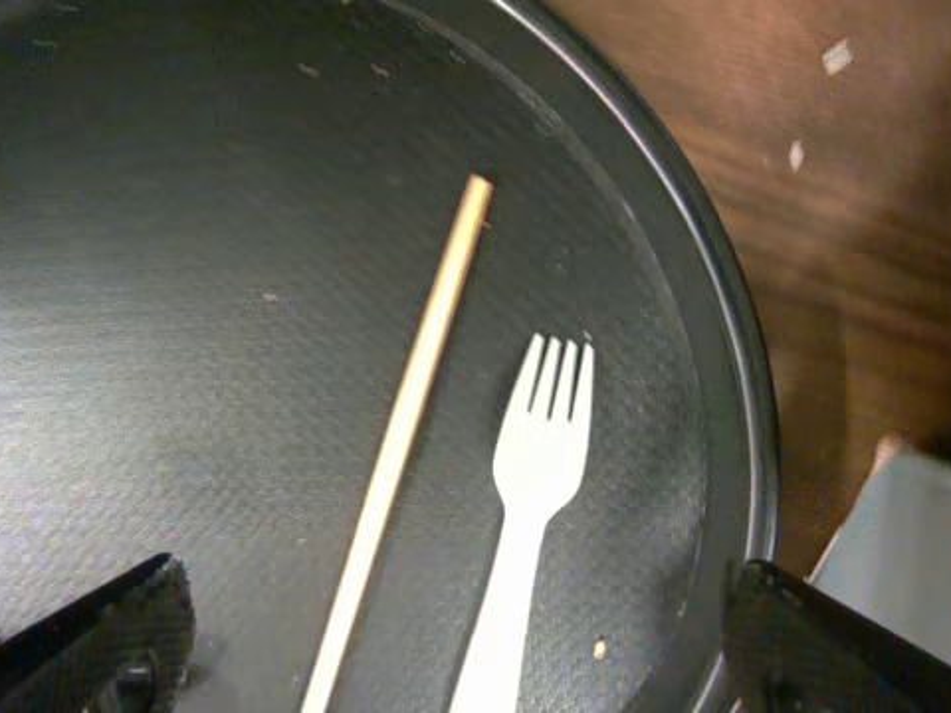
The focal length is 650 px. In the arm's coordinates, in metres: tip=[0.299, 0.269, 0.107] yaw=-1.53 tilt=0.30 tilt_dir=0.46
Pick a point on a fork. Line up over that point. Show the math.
Fork: at (541, 444)
Where the gripper would land: (506, 413)
Error right in the image ≈ 0.011 m
Error up in the image ≈ -0.009 m
Image right, in the arm's axes = (cos(yaw), sin(yaw)) = (cos(-1.53), sin(-1.53)) = (0.041, -0.999)
Image up, in the arm's axes = (-sin(yaw), cos(yaw)) = (0.999, 0.041)
Move = error right × image right + error up × image up = 0.011 × (0.041, -0.999) + (-0.009) × (0.999, 0.041) = (-0.009, -0.011) m
New position = tip + move = (0.299, 0.269) + (-0.009, -0.011) = (0.290, 0.258) m
Distance to move = √((-0.009)² + (-0.011)²) = 0.014 m
Already lined up (within 0.02 m)? 0.014 < 0.02, so yes
